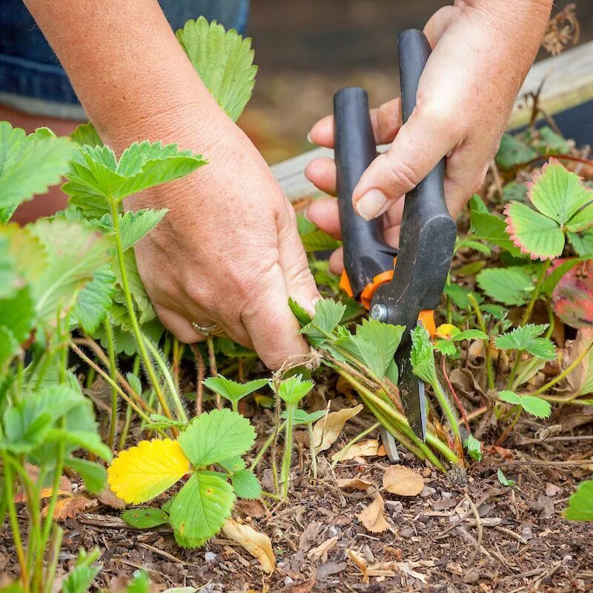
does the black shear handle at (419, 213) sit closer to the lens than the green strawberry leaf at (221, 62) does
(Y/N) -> Y
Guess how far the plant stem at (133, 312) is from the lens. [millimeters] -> roughly 478 millimeters
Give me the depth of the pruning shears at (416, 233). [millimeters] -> roughly 513 millimeters
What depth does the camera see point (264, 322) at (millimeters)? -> roughly 542 millimeters
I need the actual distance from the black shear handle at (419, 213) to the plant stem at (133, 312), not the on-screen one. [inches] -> roughly 5.6 inches
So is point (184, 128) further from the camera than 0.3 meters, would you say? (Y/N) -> Y
